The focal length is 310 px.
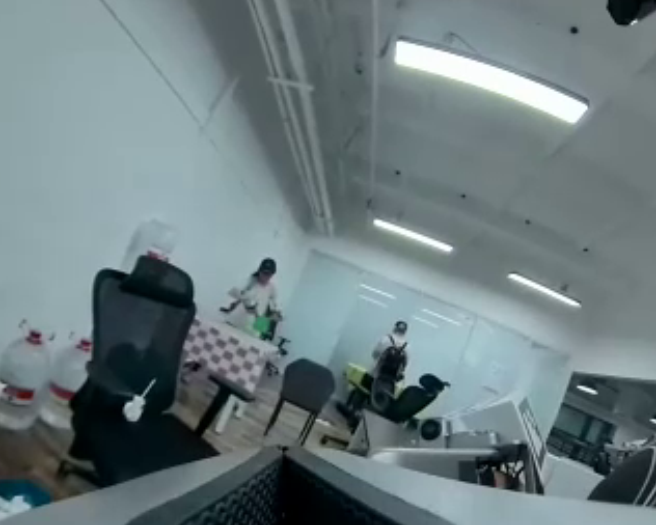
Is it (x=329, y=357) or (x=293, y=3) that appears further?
(x=329, y=357)

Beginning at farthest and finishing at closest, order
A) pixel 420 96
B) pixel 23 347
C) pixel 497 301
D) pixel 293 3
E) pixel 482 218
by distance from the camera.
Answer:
pixel 497 301, pixel 482 218, pixel 420 96, pixel 293 3, pixel 23 347

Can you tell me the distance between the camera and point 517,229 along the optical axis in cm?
465.6

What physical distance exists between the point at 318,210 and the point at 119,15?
12.117 ft

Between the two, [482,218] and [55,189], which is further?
[482,218]

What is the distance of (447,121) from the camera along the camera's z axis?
344.7cm

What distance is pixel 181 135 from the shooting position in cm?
204.1

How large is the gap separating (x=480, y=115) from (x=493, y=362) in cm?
395.7

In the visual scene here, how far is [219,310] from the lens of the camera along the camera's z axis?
11.282ft

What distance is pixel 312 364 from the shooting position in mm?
2503

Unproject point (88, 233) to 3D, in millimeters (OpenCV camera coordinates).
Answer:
(-1391, -198, 1515)

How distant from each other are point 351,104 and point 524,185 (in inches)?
96.93

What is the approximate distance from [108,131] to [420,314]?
16.517 ft

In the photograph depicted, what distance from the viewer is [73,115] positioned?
1198mm

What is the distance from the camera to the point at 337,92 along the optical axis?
295.4 cm

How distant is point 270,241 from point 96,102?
3.164 meters

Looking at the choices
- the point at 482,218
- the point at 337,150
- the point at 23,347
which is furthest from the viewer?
the point at 482,218

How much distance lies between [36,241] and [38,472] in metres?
1.129

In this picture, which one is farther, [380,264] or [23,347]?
[380,264]

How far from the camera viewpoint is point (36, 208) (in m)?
1.150

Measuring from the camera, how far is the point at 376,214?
15.449 ft

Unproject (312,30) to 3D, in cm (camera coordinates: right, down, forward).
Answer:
(-7.1, -182.0, 217.2)

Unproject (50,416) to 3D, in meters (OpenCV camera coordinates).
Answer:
(-1.424, 0.791, 1.128)
